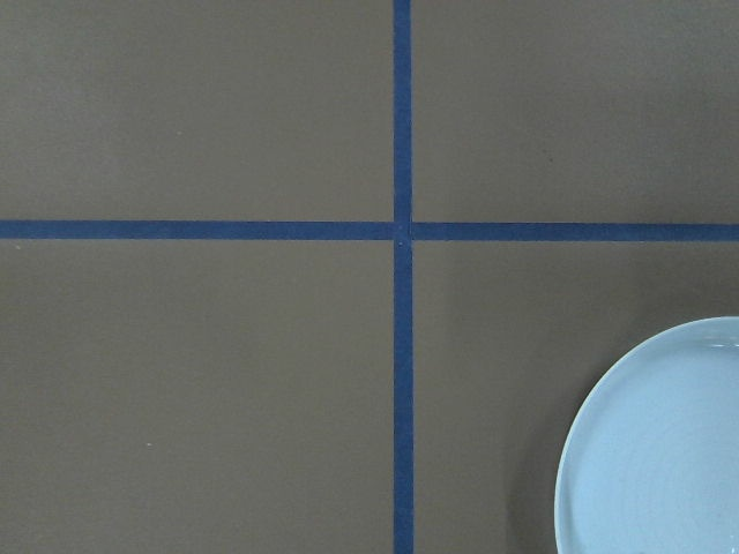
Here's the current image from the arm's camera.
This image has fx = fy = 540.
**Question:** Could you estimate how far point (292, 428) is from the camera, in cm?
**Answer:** Looks like 28.7cm.

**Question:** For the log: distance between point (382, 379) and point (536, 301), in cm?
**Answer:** It comes to 9.5cm.

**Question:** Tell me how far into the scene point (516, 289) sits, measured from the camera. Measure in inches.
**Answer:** Depth: 11.8in.

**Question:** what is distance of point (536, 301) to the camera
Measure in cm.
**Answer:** The depth is 30.0cm.

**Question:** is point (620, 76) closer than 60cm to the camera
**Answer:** Yes.

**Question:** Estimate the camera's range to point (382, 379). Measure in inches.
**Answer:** Roughly 11.5in from the viewpoint.

